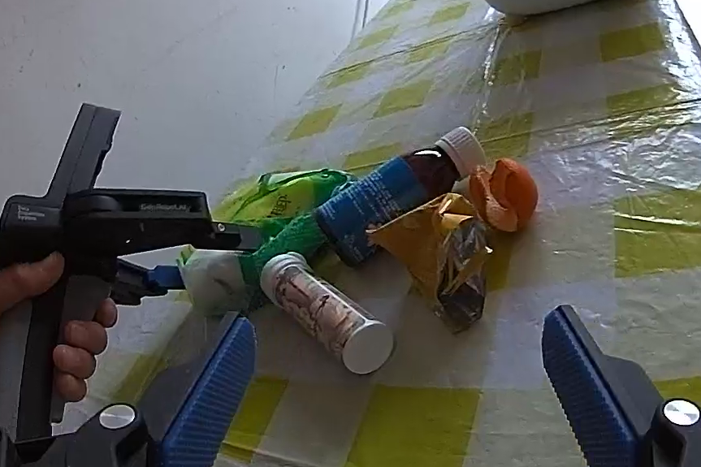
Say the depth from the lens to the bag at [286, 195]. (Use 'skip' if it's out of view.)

Around 0.37 m.

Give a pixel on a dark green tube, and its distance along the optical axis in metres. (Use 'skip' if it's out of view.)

skip

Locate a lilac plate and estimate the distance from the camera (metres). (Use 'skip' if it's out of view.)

skip

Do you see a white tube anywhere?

Yes.

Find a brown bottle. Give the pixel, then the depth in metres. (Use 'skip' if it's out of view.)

[391, 187], 0.30 m

